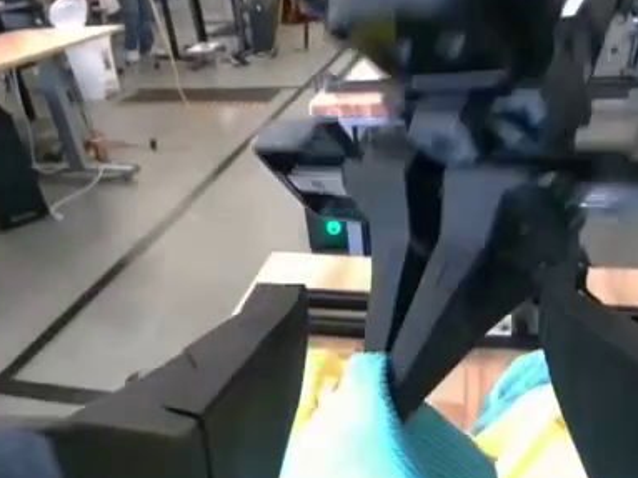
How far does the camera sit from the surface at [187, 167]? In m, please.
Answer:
3.670 metres
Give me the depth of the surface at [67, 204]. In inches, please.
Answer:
132.7 inches
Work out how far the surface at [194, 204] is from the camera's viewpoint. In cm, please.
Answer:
317.1 centimetres
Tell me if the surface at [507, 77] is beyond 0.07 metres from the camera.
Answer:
yes
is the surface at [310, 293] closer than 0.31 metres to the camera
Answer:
no
